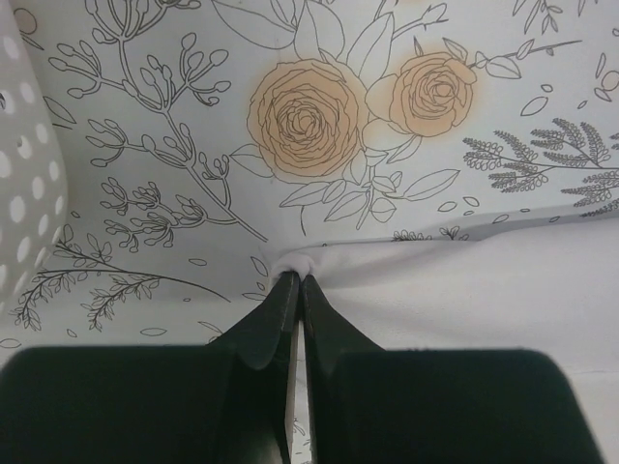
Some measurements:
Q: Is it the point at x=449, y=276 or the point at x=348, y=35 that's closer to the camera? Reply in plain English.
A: The point at x=348, y=35 is the nearer one.
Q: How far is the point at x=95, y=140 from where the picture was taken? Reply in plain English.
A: It's roughly 12.8 cm from the lens.
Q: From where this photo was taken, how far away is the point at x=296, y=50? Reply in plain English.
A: Looks like 11.6 cm.
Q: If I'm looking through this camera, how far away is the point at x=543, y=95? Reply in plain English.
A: The point at x=543, y=95 sits about 12.1 cm away.
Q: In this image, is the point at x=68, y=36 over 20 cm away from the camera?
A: no
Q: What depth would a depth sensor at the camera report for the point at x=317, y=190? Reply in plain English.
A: About 13.6 cm from the camera.
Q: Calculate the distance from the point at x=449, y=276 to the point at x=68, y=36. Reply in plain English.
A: Estimated: 15.3 cm.
